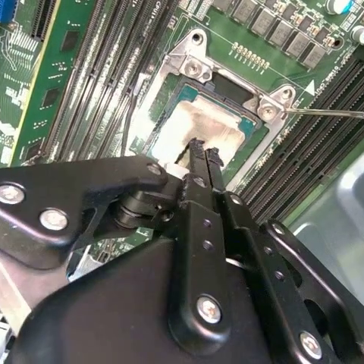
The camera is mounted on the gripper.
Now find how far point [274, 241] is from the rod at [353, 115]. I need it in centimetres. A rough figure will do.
6 cm
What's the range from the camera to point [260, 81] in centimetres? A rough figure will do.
16 cm
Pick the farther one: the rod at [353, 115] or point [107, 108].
point [107, 108]
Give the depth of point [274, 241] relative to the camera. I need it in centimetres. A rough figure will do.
11 cm
